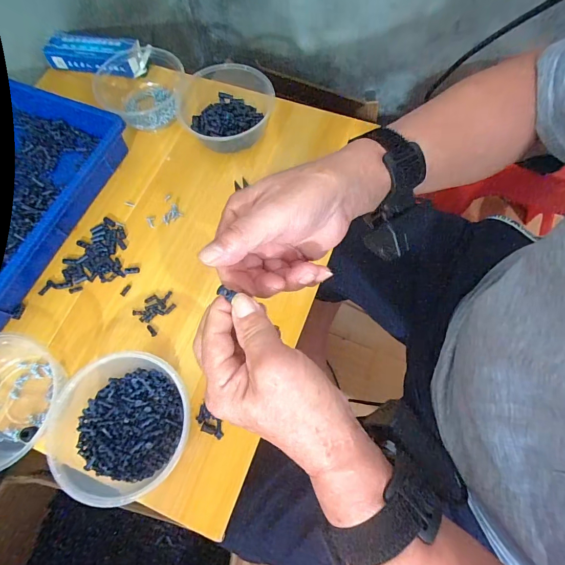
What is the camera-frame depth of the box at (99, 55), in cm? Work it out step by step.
Opposite edges: (43, 48), (148, 60)
True span across the line of sight ≈ 17.9 cm
Span in the image = √((148 - 43)² + (60 - 48)²) = 106 px
Focal length ≈ 340 px
Depth = focal length × true span / span in the image = 340 × 17.9 / 106 = 57.4 cm
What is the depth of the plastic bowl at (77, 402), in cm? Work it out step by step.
Opposite edges: (116, 352), (115, 507)
True span across the line of sight ≈ 17.0 cm
Span in the image = √((116 - 115)² + (507 - 352)²) = 155 px
Depth = focal length × true span / span in the image = 340 × 17.0 / 155 = 37.3 cm
